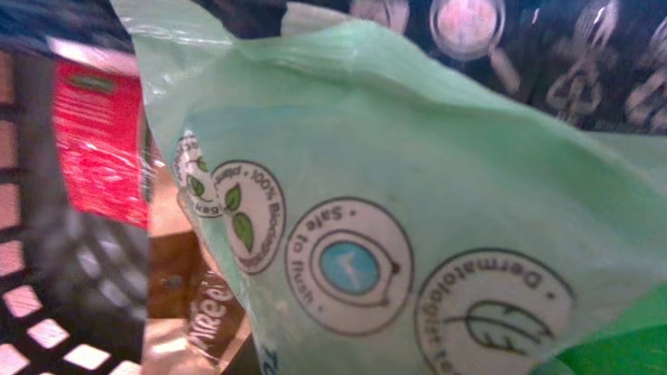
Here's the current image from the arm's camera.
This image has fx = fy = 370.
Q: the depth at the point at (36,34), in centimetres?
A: 12 cm.
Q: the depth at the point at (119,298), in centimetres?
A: 23 cm.
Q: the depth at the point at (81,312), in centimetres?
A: 23 cm.
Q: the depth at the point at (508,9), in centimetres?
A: 8 cm.
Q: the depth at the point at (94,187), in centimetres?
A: 18 cm.
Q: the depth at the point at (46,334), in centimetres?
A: 22 cm.
